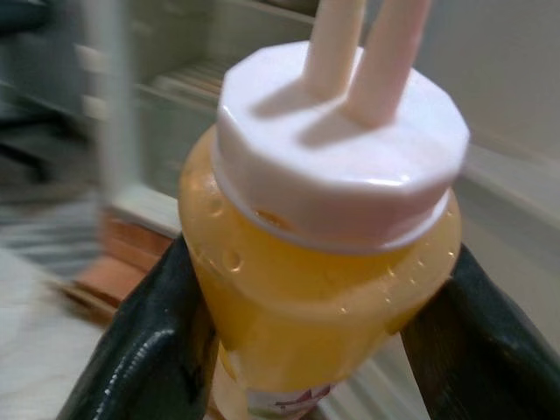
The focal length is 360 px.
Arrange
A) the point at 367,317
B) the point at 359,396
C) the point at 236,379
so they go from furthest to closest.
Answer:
the point at 359,396 → the point at 236,379 → the point at 367,317

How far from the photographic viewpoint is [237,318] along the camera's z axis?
62 millimetres

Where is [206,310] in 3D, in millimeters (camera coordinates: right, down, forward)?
(-13, 19, 64)

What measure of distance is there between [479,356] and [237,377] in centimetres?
5.3

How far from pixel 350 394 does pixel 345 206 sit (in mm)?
371

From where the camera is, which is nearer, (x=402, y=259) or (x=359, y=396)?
(x=402, y=259)

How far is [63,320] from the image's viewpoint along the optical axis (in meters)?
0.782

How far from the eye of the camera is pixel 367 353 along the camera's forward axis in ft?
0.225

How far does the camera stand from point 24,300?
797 millimetres

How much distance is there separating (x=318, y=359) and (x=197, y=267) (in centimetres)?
2.8

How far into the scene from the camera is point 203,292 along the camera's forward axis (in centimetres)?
6.3

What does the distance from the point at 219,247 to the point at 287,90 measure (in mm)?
29

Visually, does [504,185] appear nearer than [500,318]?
No

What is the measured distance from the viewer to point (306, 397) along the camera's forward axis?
83mm

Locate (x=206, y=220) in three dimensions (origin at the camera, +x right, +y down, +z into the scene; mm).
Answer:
(-12, 2, 59)

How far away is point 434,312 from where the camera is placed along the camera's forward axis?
6.5cm

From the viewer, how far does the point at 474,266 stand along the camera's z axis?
0.066m
